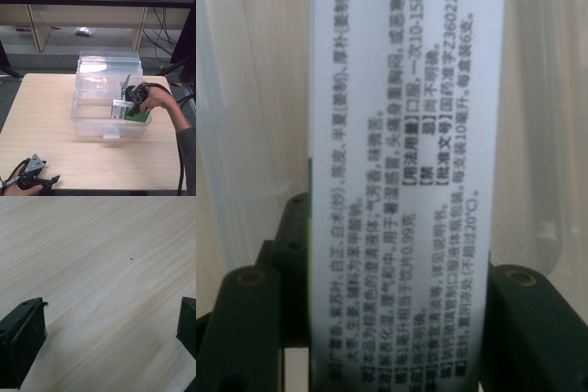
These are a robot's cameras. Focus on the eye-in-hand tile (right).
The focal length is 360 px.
(1) Less than 10 cm between the lens and the box near <407, 188>?
Solution: yes
(2) Along the viewing direction, how far away is pixel <353, 219>? [cm] Digits only.
Solution: 6.2
(3) distance from camera to pixel <499, 224>? [cm] Digits only.
Solution: 24.6
(4) Report the depth value at pixel <407, 309>. [cm] Digits only.
Solution: 6.7
(5) Measure pixel <407, 309> to the box near <407, 188>, straight line. [cm] Digits only.
Solution: 2.3
(6) i need the depth for pixel <441, 234>
[cm] Digits only.
Solution: 6.6
(7) Is pixel <414, 20> or pixel <206, 231> the nearer one?
Solution: pixel <414, 20>
